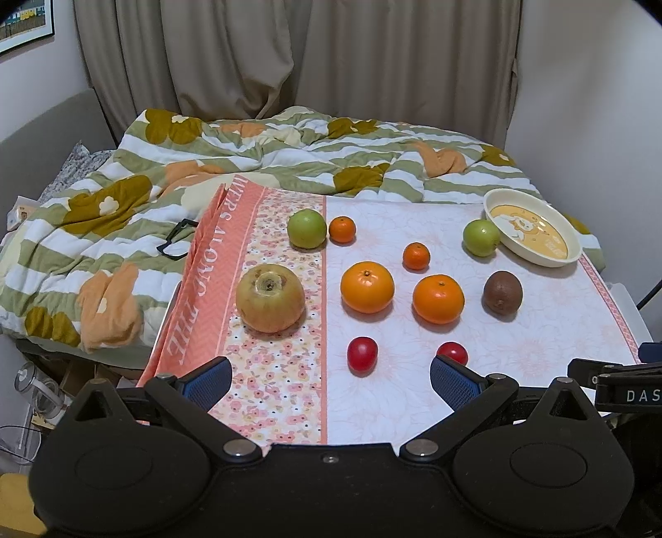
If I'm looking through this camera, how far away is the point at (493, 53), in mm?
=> 1029
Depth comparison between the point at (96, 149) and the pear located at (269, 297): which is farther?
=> point at (96, 149)
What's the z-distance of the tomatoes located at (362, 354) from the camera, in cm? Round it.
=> 29
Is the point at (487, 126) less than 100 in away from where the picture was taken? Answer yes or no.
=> yes
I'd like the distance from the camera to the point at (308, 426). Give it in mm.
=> 259
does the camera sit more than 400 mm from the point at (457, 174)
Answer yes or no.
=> yes
